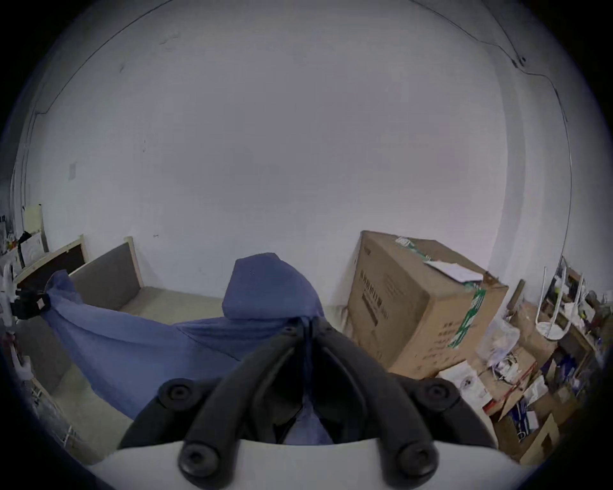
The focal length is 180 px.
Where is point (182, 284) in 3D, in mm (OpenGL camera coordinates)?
(-825, -261, -1013)

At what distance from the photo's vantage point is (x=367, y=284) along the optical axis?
840 mm

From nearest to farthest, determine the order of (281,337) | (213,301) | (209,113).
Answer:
(281,337), (209,113), (213,301)

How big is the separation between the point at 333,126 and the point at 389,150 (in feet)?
1.051

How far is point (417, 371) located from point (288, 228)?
0.904m

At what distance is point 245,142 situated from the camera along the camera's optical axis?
0.768 meters

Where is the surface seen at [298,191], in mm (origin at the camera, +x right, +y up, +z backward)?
(-40, 268, -871)

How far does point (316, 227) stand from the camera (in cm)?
94.2

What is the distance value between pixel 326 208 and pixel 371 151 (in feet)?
1.257

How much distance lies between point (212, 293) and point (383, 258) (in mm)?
1018

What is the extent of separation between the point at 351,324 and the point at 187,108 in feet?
5.020

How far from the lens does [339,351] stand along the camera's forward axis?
70mm

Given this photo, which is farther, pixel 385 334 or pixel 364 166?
pixel 364 166

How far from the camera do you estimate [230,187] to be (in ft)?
2.763

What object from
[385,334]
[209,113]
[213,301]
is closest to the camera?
[385,334]

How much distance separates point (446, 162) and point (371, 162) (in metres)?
0.529

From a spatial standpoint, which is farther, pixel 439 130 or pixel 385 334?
pixel 439 130

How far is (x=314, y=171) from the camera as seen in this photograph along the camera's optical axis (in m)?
0.841

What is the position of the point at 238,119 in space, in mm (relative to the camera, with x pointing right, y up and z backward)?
(-337, 627, -721)

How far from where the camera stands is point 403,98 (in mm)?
683

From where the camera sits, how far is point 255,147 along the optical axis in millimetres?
782

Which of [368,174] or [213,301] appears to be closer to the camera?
[368,174]

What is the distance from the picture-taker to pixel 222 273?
1.000 meters
